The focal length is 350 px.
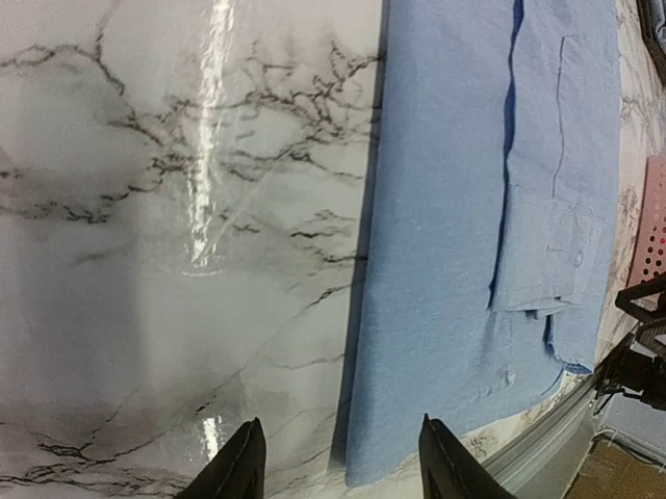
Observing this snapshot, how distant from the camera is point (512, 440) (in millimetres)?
234

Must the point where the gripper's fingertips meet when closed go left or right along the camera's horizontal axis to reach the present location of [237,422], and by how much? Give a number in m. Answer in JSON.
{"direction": "left", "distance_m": 0.034}

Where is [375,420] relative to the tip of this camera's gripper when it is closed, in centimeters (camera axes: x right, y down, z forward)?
(1.2, 0.7, 2.6)

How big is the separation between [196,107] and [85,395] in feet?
0.270

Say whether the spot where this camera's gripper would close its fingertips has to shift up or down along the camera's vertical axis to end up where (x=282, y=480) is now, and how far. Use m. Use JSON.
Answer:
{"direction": "down", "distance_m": 0.034}

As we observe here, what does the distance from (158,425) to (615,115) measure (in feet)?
1.111

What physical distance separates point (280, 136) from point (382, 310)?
0.201ft

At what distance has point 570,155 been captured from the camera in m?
0.161

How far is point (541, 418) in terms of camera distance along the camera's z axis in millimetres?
264

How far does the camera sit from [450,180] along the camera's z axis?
118mm

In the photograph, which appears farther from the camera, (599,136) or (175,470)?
(599,136)

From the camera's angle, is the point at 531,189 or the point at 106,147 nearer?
the point at 106,147

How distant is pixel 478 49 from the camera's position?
11.4 centimetres

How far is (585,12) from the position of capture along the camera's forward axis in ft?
0.527

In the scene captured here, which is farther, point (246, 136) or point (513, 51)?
point (513, 51)

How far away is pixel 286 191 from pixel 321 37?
0.047 metres

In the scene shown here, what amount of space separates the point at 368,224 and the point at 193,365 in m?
0.068

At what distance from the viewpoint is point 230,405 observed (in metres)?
0.098

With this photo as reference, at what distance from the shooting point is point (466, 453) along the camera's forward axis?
7.0 centimetres

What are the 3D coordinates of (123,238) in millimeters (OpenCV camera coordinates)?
(-52, -4, 74)

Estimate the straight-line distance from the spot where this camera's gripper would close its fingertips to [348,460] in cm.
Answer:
3.9

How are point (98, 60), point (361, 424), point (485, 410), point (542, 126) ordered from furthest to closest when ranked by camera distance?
1. point (485, 410)
2. point (542, 126)
3. point (361, 424)
4. point (98, 60)

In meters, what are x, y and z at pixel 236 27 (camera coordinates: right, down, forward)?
(-0.027, -0.060, 0.076)

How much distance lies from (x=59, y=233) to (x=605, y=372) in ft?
1.932

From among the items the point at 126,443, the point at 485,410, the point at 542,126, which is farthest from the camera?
the point at 485,410

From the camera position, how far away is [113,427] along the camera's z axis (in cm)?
7.9

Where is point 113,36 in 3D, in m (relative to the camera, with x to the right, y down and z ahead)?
(-0.054, -0.053, 0.061)
